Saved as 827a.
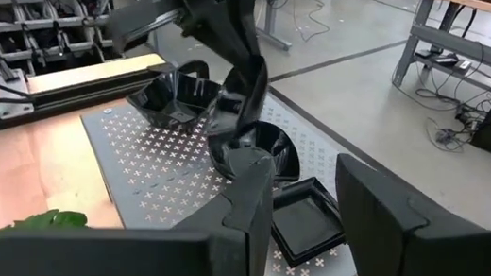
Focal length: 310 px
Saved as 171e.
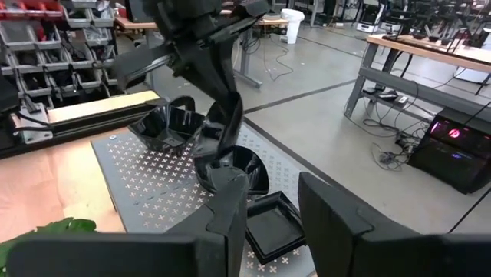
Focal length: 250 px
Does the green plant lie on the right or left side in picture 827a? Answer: Left
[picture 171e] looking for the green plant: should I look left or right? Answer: Left
